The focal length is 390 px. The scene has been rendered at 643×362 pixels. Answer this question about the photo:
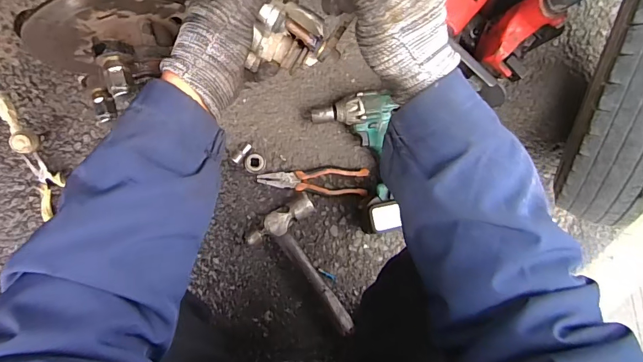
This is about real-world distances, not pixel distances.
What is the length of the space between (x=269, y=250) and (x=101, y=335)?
18.33 inches

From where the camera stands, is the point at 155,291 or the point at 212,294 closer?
the point at 155,291

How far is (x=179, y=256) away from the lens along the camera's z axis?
295mm

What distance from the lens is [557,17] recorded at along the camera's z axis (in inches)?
20.96

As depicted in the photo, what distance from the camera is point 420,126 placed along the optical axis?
277 mm

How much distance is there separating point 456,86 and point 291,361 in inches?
24.21

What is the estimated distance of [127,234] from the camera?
0.26 meters

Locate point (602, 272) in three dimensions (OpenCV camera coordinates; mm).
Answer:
(753, 245, 1056)

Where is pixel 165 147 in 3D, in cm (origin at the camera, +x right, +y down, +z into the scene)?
(-11.1, -2.4, 28.1)

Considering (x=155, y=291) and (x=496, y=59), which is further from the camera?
(x=496, y=59)

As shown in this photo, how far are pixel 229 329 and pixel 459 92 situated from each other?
0.60m

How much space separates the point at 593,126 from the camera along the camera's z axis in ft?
1.50

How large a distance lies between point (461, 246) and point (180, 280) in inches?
8.38

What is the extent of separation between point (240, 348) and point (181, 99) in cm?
55.0

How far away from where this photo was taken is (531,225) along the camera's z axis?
267 millimetres

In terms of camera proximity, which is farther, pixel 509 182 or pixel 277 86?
pixel 277 86

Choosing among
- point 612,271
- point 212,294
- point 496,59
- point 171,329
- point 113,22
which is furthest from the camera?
point 612,271

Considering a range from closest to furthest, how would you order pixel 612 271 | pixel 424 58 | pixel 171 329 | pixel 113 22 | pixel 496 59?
1. pixel 424 58
2. pixel 171 329
3. pixel 113 22
4. pixel 496 59
5. pixel 612 271

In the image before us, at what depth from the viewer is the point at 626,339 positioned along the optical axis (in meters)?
0.26

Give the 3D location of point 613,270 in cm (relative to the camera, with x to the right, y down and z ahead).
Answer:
(76.7, 23.4, 103.5)

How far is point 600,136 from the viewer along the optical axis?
1.491 ft

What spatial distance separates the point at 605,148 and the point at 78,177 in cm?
53.1

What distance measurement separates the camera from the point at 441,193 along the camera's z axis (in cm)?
27.4
